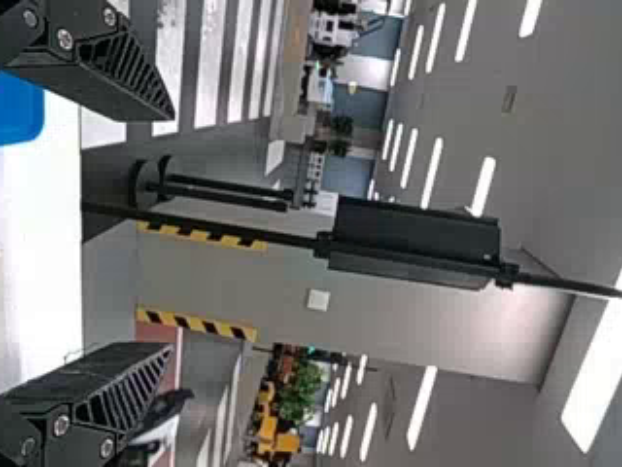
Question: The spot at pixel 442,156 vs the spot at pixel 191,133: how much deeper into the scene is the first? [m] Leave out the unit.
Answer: 2.74

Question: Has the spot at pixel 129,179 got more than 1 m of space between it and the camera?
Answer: yep

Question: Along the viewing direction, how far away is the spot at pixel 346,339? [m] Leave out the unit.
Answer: 2.61

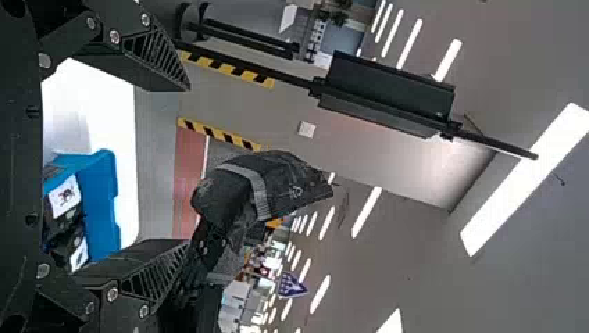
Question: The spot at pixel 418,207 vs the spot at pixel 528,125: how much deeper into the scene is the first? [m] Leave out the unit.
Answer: 1.25

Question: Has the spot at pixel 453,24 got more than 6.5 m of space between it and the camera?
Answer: nope

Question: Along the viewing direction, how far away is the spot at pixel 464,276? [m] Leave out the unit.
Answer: 2.34

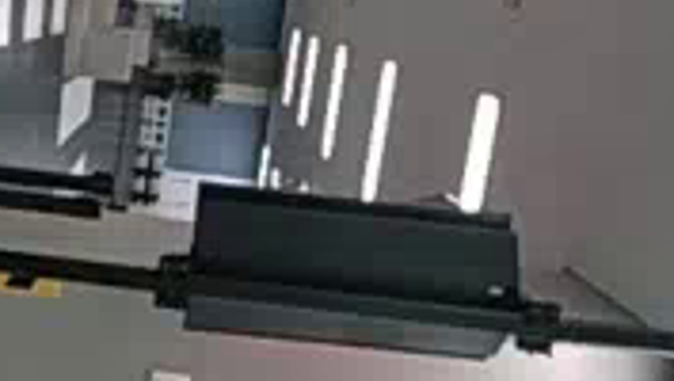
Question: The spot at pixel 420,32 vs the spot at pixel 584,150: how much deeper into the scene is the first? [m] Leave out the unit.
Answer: 2.34

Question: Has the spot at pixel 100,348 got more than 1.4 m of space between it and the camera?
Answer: yep

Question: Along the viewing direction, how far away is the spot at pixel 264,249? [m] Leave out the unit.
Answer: 1.76

